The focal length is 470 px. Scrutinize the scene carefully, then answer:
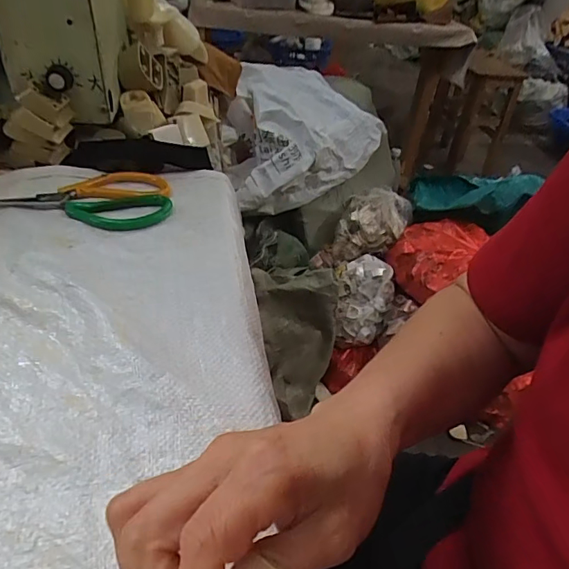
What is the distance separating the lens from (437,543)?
13.40 inches

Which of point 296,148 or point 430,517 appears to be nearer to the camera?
point 430,517

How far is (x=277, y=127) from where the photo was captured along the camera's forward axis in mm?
1248

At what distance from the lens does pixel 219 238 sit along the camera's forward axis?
469 mm

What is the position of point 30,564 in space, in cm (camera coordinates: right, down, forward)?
(-12.4, 13.7, 23.2)

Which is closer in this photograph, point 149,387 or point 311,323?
point 149,387

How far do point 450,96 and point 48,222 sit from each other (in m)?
2.61

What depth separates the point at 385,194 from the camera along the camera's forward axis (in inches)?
53.08

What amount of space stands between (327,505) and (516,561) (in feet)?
0.50

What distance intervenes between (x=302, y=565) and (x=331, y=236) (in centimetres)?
123.5

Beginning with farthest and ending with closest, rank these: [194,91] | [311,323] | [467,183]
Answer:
[467,183] > [311,323] > [194,91]

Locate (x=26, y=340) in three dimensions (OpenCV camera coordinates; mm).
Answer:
(-183, 40, 337)

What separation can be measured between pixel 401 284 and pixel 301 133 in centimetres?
47.8

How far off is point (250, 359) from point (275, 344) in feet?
2.27

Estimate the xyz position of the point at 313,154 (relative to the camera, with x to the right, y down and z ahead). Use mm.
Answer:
(77, -346, 1267)

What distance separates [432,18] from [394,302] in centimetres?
97.3

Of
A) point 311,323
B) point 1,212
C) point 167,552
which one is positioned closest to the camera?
point 167,552

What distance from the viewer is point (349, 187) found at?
1.35 meters

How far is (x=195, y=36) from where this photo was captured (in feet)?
2.41

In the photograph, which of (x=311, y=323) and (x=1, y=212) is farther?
(x=311, y=323)

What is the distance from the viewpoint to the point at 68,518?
0.818 feet

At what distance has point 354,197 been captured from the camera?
1371 mm

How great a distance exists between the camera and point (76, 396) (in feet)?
1.01
